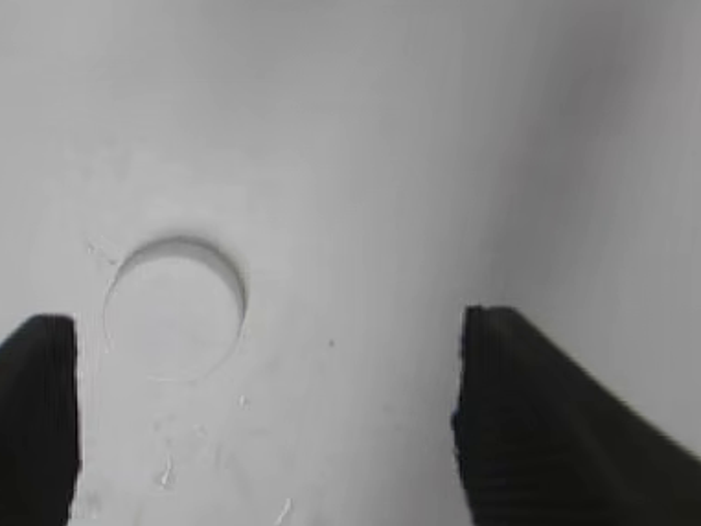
the surface at (x=166, y=24) z distance from camera: 23.5 cm
the surface at (x=368, y=214) depth value: 25.4 cm
measured distance the surface at (x=252, y=103) to the cap at pixel (x=175, y=308): 6.2 cm
the cap at pixel (x=175, y=308) observed depth: 25.6 cm
estimated 3D distance, the surface at (x=488, y=381) to the surface at (x=166, y=493): 18.6 cm
the surface at (x=517, y=155) distance from viewpoint: 25.3 cm
measured distance the surface at (x=368, y=214) to the surface at (x=517, y=155): 4.4 cm
